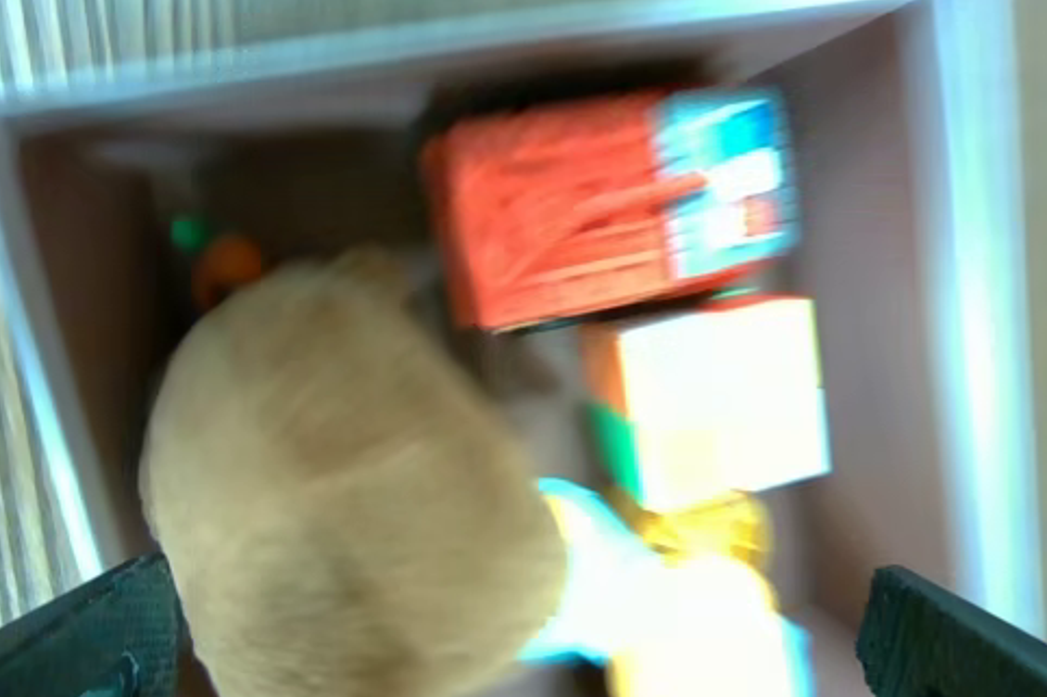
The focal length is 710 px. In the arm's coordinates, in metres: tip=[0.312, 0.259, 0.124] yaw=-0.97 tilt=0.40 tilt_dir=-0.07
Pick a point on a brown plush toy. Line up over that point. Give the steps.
Brown plush toy: pixel (352, 522)
Going straight down, the gripper lands at: (472, 480)
Offset right in the image ≈ -0.022 m
Offset up in the image ≈ -0.004 m
Image right, in the arm's axes = (cos(yaw), sin(yaw)) = (cos(-0.97), sin(-0.97)) = (0.565, -0.825)
Image up, in the arm's axes = (-sin(yaw), cos(yaw)) = (0.825, 0.565)
Move = offset right · image right + offset up · image up = -0.022 · (0.565, -0.825) + (-0.004) · (0.825, 0.565) = (-0.016, 0.016) m
Goal = tip + move = (0.312, 0.259) + (-0.016, 0.016) = (0.296, 0.275) m
Length of the move = √((-0.016)² + 0.016²) = 0.023 m
Lined up already (within 0.02 m)? 0.023 ≥ 0.02, so no
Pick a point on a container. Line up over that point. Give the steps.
Container: pixel (898, 226)
Going straight down, the gripper lands at: (472, 480)
Offset right in the image ≈ 0.110 m
Offset up in the image ≈ 0.052 m
Image right, in the arm's axes = (cos(yaw), sin(yaw)) = (cos(-0.97), sin(-0.97)) = (0.565, -0.825)
Image up, in the arm's axes = (-sin(yaw), cos(yaw)) = (0.825, 0.565)
Move = offset right · image right + offset up · image up = 0.110 · (0.565, -0.825) + 0.052 · (0.825, 0.565) = (0.105, -0.061) m
Goal = tip + move = (0.312, 0.259) + (0.105, -0.061) = (0.417, 0.198) m
Length of the move = √(0.105² + (-0.061)²) = 0.121 m
Lined up already (within 0.02 m)? 0.121 ≥ 0.02, so no
